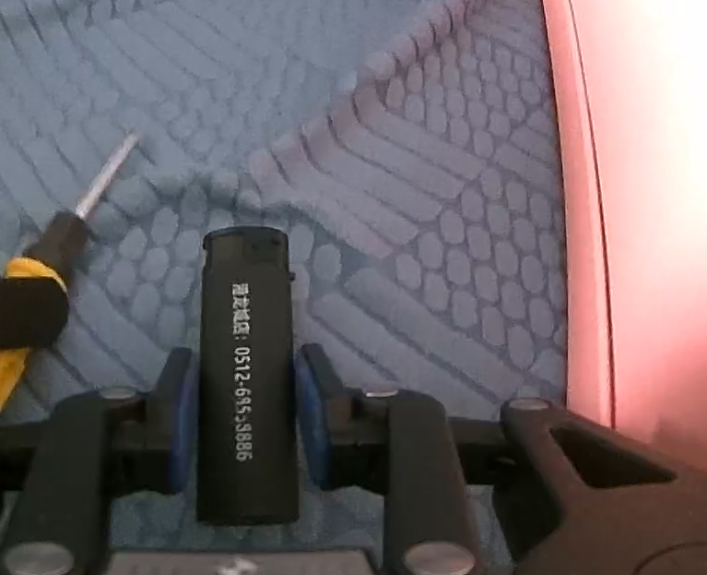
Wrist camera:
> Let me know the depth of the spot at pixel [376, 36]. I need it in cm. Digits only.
28
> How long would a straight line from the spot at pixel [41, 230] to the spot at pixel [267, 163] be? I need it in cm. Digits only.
8
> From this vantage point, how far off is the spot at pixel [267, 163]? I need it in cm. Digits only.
23
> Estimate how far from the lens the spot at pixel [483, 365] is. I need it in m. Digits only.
0.21
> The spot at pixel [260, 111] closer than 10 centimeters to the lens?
No.
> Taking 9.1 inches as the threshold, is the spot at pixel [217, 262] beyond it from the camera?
No.
